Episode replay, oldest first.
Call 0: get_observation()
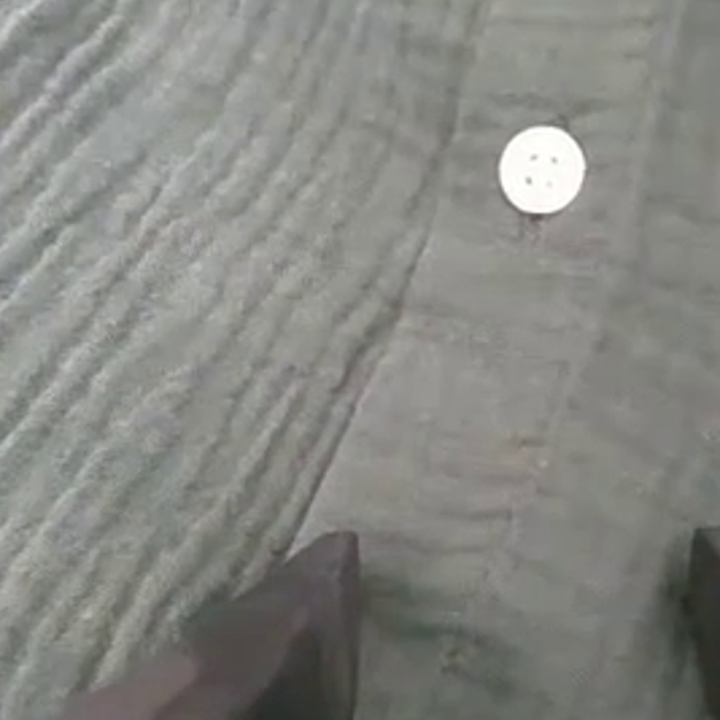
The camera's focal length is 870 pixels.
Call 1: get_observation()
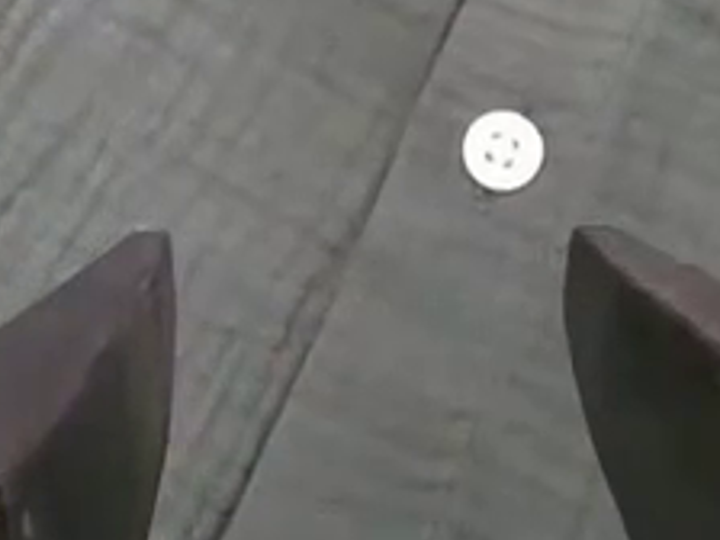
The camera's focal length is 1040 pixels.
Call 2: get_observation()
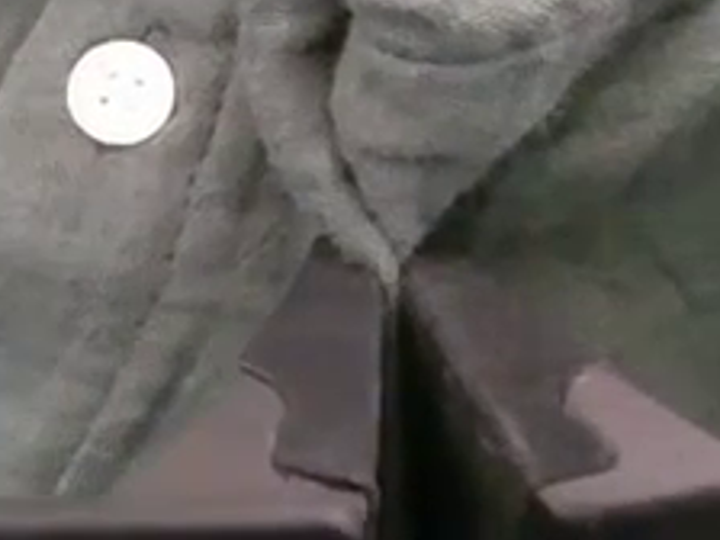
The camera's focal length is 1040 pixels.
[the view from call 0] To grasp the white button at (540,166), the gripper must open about 0.4 inches.
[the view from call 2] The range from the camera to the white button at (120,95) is 4.3 inches.
